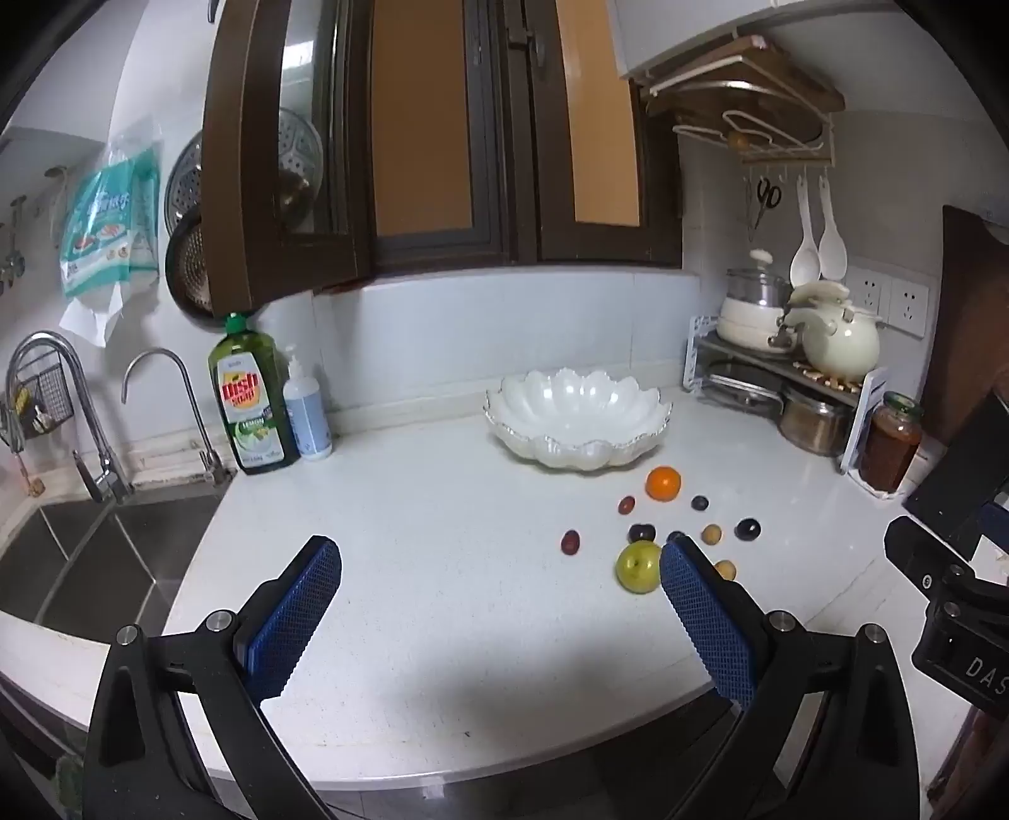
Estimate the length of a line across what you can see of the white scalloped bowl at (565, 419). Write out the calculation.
True size ~ 27.1 cm
Edges: (485, 413), (666, 426)
Apparent size = sqrt((666 - 485)**2 + (426 - 413)**2) = 181 px
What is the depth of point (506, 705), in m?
0.235
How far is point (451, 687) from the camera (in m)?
0.251
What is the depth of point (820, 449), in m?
0.500
